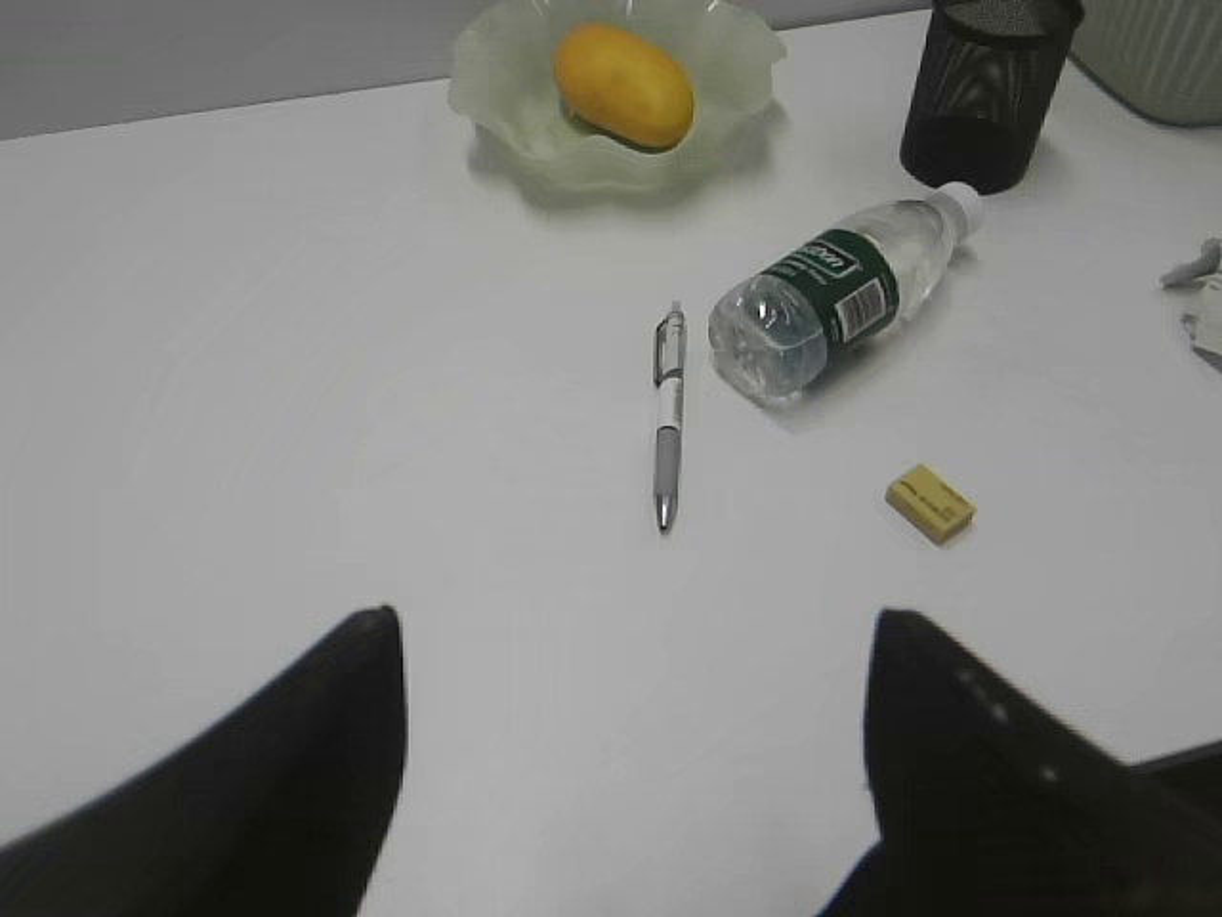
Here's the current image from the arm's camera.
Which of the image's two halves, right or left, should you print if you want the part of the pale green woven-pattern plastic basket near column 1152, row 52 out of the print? Left
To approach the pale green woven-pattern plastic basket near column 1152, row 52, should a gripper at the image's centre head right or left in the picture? Right
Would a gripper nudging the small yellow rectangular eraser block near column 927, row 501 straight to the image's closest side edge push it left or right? Right
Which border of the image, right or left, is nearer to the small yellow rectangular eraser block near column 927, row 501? Right
